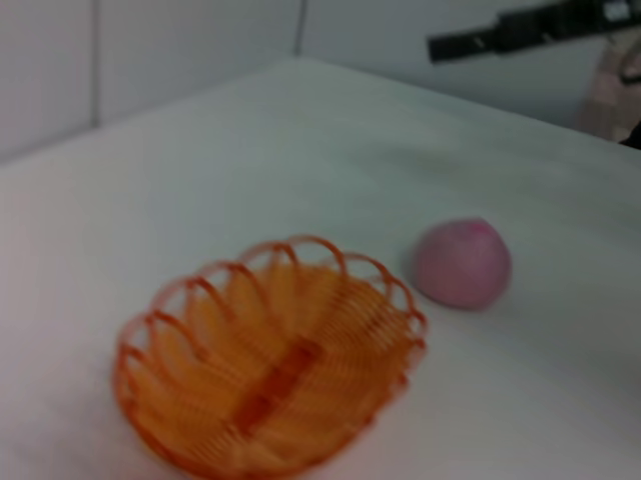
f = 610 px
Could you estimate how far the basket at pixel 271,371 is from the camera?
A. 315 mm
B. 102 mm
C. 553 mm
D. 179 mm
A. 315 mm
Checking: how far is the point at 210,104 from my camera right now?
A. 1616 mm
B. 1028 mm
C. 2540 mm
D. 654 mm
D. 654 mm
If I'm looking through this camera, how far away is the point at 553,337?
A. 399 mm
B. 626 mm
A. 399 mm
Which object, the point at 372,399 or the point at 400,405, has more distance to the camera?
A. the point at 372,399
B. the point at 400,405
B. the point at 400,405
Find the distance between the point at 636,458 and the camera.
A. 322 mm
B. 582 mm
A. 322 mm
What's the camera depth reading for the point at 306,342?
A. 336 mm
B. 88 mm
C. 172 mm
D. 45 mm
A. 336 mm
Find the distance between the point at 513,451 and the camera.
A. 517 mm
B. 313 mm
B. 313 mm
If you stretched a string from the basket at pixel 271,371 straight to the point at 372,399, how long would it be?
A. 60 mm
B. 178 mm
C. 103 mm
A. 60 mm
